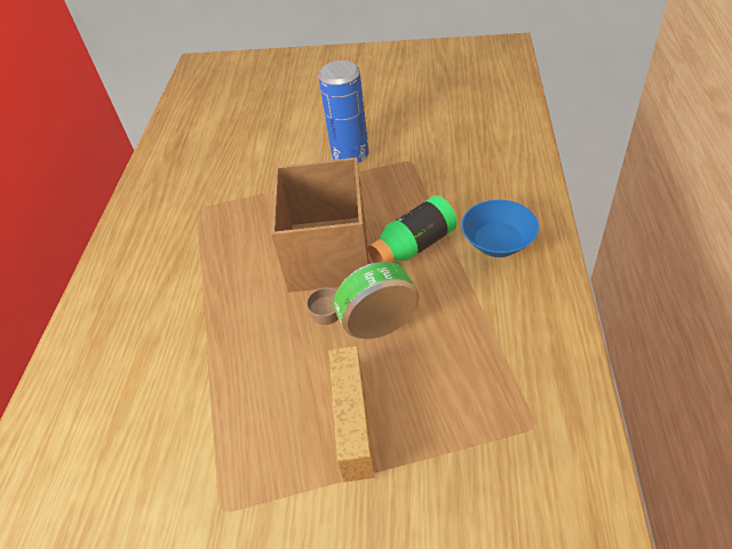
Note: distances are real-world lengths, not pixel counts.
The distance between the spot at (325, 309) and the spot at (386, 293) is 10.5 cm.
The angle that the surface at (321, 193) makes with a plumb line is 0°.
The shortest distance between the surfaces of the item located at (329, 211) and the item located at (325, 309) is 1.4 cm.
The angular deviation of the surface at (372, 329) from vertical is 0°.
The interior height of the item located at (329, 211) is 9.2 cm.
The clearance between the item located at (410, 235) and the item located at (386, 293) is 4.3 cm.
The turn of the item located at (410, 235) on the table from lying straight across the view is 38°.
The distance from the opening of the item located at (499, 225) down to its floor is 2.3 cm.
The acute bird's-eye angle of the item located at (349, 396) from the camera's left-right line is 84°.
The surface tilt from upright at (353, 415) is 90°.
